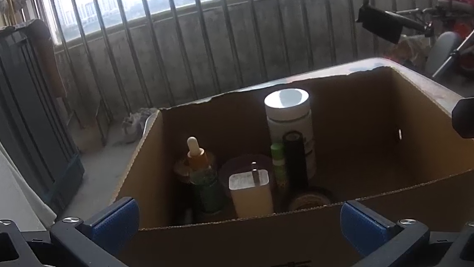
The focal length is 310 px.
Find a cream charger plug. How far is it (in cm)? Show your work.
Position in the image: (252, 193)
Opposite edges: (231, 197), (270, 190)
Span in pixels = √((270 - 231)² + (197 - 190)²) = 40 px
Physical span ≈ 4.3 cm
Distance from the camera = focal length × physical span / span in pixels = 310 × 4.3 / 40 = 33.3 cm
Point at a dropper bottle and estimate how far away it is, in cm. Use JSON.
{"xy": [199, 174], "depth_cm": 34.6}
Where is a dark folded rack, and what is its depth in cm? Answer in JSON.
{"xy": [13, 103], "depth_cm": 95.0}
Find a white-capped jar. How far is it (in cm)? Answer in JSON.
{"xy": [289, 120], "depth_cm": 34.5}
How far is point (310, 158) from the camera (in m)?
0.377
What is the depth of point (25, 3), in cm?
139.4
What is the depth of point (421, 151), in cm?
32.9
